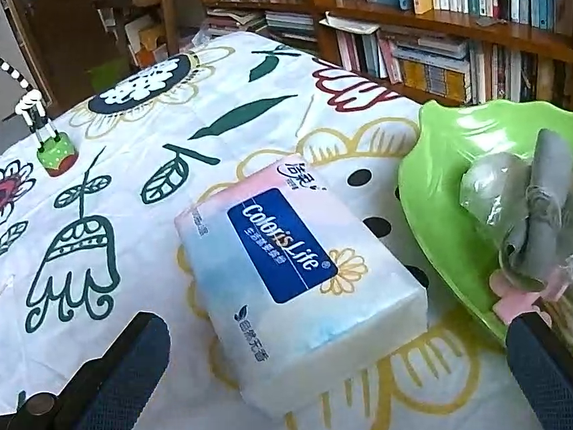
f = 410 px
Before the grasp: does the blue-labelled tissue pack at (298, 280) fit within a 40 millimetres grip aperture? no
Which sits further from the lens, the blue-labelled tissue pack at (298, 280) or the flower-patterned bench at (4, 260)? flower-patterned bench
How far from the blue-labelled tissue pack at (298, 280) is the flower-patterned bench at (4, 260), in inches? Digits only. 12.6
